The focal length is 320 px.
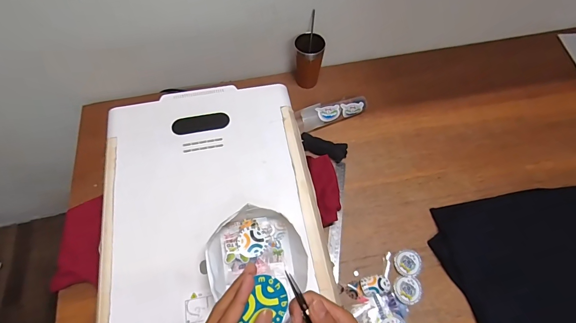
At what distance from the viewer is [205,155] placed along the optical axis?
0.662 meters

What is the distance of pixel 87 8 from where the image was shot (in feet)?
3.013

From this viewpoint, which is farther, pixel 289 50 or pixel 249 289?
pixel 289 50

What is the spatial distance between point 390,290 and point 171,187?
51.6 centimetres

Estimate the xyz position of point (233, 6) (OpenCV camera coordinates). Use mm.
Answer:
(-170, -484, 989)

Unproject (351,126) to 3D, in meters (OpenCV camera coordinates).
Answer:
(0.183, -0.100, 0.908)

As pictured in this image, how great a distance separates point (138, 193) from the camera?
2.024ft

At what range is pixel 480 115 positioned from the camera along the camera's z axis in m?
0.934

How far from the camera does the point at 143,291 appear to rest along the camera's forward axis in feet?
1.842

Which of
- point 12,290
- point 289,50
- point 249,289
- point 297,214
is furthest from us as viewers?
point 12,290

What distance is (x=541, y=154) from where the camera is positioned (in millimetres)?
880

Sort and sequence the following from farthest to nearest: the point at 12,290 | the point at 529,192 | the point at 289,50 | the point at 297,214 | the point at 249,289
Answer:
the point at 12,290 > the point at 289,50 > the point at 529,192 > the point at 297,214 > the point at 249,289

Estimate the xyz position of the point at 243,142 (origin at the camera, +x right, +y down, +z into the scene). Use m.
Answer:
(-0.095, -0.041, 0.671)

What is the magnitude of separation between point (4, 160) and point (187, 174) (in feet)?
5.168

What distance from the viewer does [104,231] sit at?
586 millimetres

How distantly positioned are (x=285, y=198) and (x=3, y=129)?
5.829ft

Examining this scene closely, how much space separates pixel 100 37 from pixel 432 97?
1.018m

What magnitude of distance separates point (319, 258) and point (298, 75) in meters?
0.547

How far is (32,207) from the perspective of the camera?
1691mm

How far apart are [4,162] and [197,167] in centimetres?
158.8

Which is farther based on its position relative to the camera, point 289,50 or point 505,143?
point 289,50

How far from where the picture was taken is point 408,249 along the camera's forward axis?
737 mm
